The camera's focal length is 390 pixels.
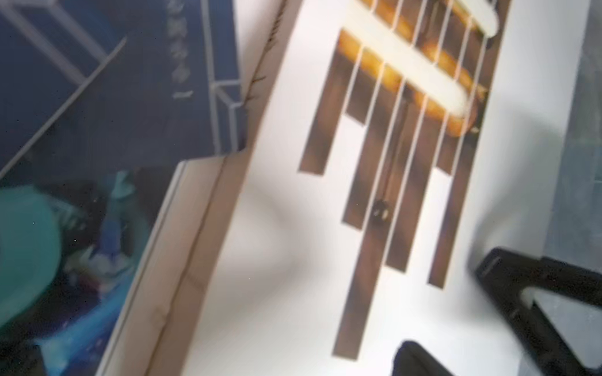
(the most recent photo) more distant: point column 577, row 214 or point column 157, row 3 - point column 577, row 214
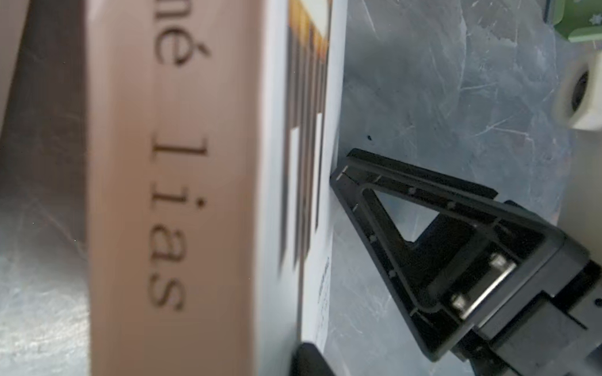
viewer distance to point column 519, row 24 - 397 millimeters
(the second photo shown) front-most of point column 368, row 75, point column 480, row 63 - point column 368, row 75
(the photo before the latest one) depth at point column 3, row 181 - 71 millimeters
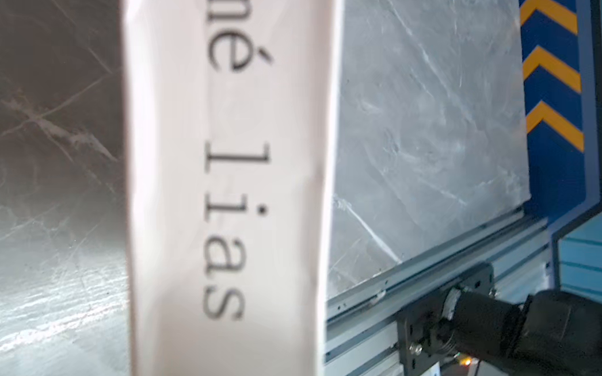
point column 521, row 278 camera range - 671 millimeters
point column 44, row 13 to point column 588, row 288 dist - 815 millimeters
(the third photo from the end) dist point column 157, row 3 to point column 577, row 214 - 332 millimeters
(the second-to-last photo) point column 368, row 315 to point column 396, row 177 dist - 146 millimeters
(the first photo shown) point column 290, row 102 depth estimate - 112 millimeters
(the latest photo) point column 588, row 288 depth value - 720 millimeters
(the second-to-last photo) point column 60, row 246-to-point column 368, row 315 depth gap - 163 millimeters
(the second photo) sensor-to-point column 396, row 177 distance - 185 millimeters
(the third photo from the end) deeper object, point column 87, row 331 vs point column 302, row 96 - point column 302, row 96
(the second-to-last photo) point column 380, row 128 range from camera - 272 millimeters
